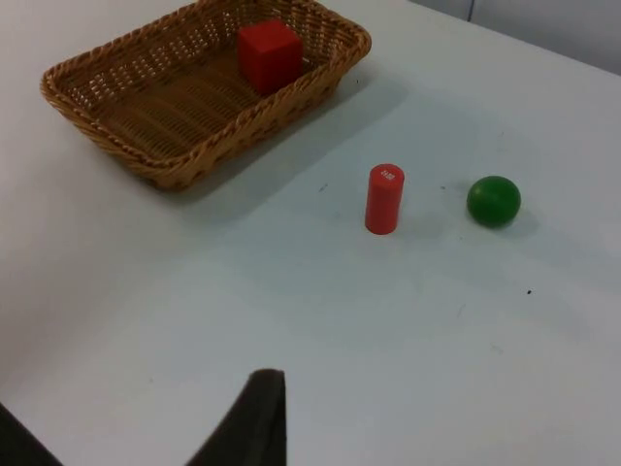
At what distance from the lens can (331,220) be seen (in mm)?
539

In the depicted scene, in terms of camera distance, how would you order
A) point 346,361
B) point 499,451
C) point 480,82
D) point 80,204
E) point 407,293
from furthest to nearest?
point 480,82 > point 80,204 > point 407,293 > point 346,361 > point 499,451

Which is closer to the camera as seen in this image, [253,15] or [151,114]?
[151,114]

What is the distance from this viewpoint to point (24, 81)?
2.230 feet

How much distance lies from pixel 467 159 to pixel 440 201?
0.069 metres

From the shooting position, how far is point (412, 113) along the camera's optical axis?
0.643 metres

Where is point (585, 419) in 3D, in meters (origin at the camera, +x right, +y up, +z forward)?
(0.192, -0.119, 0.415)

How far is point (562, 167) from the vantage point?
58.5 centimetres

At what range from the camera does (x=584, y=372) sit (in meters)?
0.439

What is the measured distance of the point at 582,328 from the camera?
1.522ft

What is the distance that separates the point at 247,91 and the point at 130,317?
295 mm

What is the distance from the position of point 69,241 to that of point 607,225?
0.479 m

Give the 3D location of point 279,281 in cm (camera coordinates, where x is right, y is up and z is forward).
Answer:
(-2.5, -2.7, 49.4)

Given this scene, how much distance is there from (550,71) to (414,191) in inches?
10.61

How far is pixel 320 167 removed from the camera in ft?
1.922

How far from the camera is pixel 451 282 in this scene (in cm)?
49.3

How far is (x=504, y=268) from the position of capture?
0.503 metres

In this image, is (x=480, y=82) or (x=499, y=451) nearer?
(x=499, y=451)

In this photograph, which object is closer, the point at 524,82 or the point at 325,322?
the point at 325,322

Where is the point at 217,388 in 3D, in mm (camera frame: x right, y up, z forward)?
(-66, -101, 429)

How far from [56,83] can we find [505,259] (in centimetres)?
44.3

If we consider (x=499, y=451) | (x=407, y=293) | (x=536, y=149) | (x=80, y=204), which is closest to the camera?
(x=499, y=451)
